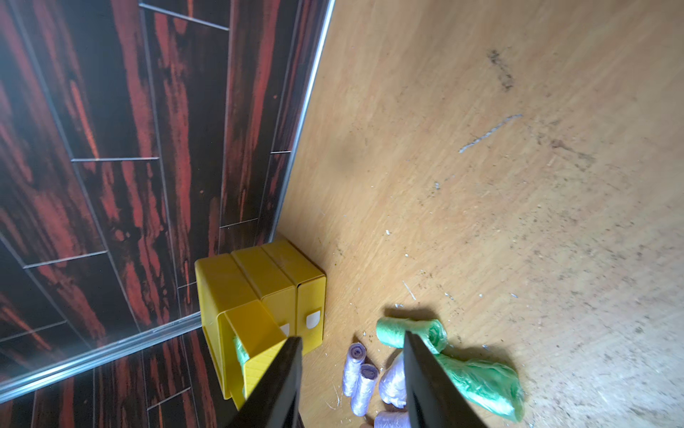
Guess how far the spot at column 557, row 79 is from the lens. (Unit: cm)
About 20.5 cm.

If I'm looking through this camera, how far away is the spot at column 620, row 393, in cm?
About 20.1 cm.

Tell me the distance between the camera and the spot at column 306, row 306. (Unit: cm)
About 51.8 cm.

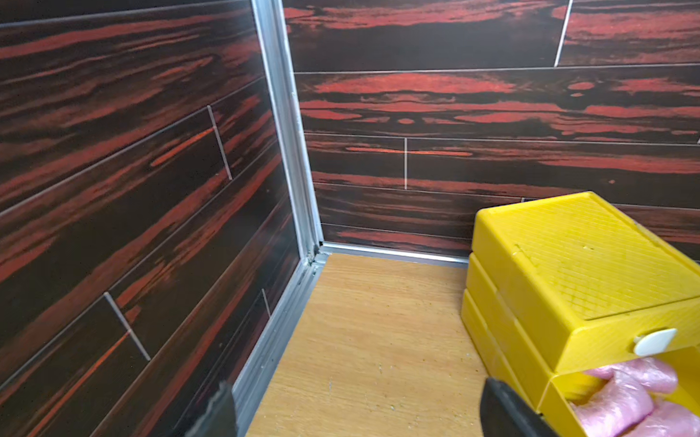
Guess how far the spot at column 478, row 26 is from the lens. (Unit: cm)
About 47.3 cm.

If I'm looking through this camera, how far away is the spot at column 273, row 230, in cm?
About 64.9 cm.

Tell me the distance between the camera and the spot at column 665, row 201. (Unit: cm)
About 53.7 cm.

